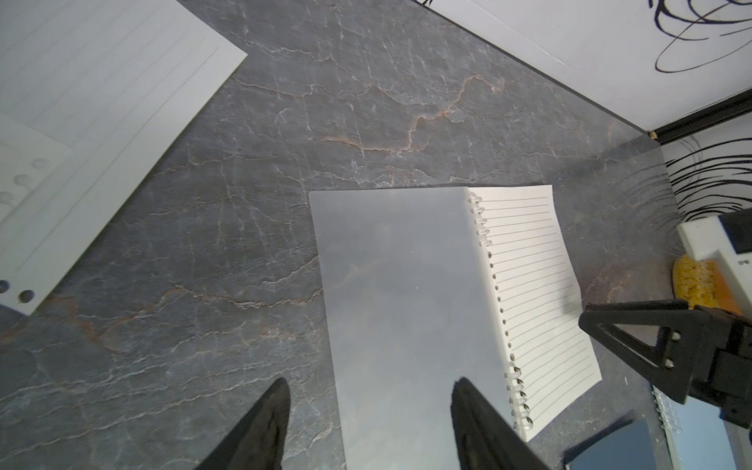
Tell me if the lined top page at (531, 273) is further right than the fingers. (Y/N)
Y
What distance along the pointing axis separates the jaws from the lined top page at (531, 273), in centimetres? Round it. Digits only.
17
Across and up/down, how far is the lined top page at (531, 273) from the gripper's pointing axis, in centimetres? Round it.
right 16, down 7
